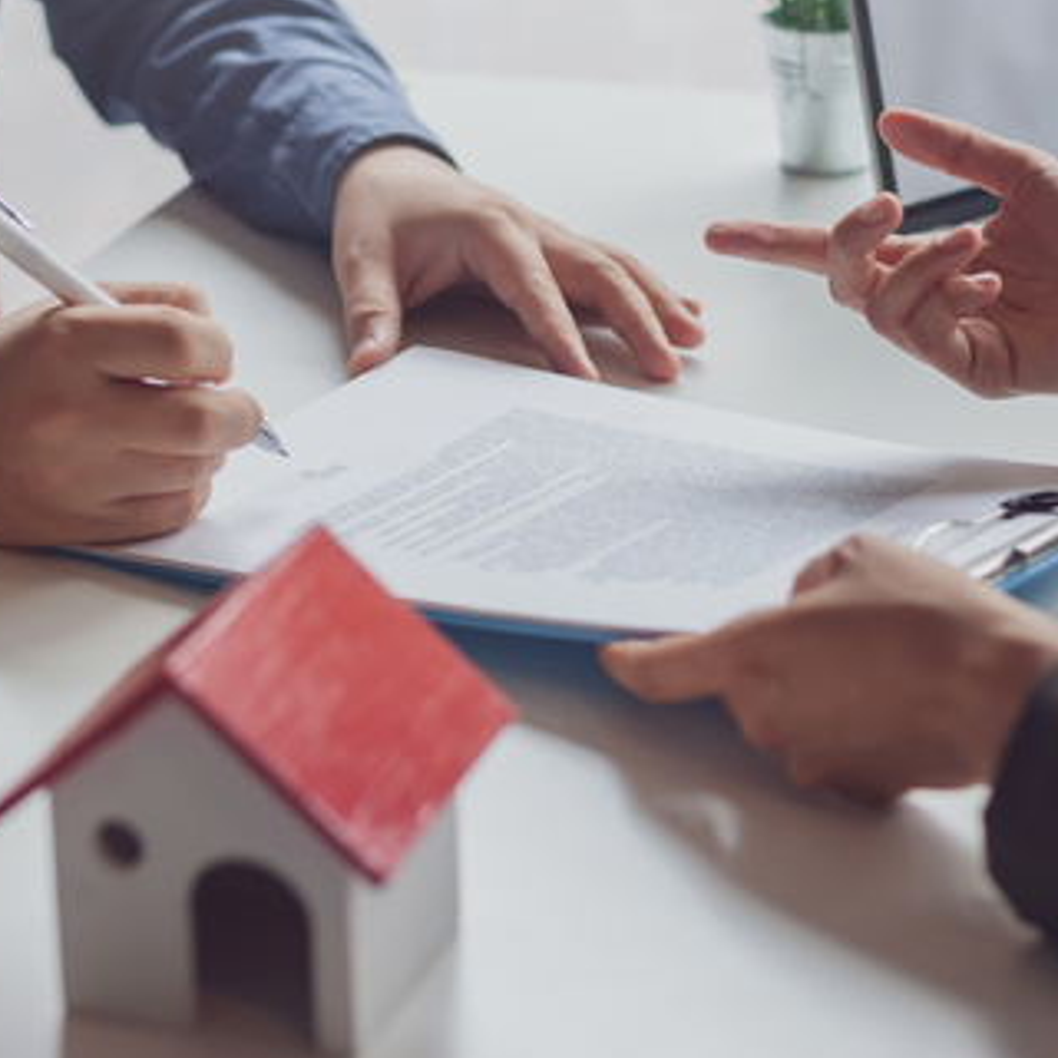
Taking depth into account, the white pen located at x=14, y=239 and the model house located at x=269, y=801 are 236 mm apart.
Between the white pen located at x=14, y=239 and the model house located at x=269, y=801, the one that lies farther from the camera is the white pen.
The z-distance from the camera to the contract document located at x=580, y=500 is 780 mm.
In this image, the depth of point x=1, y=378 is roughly 787 mm.
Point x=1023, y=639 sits 656 mm from the camera.
